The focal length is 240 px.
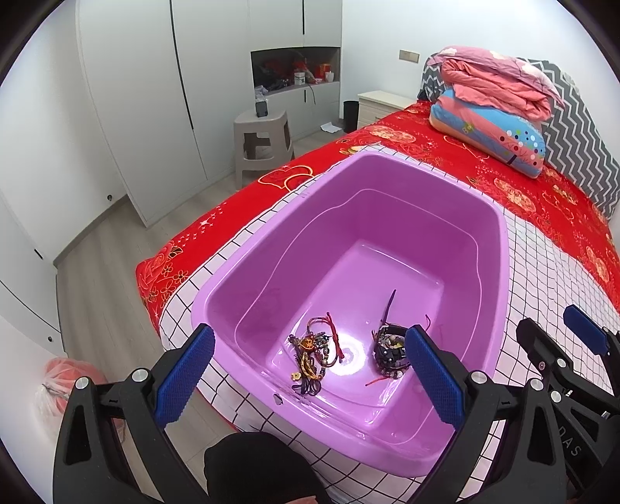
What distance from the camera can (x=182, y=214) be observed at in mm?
1342

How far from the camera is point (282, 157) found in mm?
1301

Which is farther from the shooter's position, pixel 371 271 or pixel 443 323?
pixel 371 271

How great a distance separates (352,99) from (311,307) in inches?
89.96

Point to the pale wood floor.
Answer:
(101, 279)

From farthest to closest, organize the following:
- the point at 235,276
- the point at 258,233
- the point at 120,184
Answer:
the point at 120,184 → the point at 258,233 → the point at 235,276

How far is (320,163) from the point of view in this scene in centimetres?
67.0

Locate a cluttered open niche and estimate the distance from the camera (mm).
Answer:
[297,68], 1636 mm

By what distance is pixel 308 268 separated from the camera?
33.9 cm

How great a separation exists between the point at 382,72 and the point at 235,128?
143.1 cm

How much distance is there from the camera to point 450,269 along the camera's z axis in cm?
36.7

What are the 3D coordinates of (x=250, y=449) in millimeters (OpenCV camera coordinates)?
(-74, 233, 215)

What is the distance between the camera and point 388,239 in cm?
42.7

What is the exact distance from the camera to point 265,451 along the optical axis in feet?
0.709

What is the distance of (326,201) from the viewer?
1.007 ft

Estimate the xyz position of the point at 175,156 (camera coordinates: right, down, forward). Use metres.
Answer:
(-0.814, -0.619, 1.172)

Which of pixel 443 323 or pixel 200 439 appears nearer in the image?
pixel 443 323

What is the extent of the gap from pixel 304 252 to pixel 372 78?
2.173m

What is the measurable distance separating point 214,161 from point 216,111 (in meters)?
0.356

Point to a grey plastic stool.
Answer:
(264, 144)
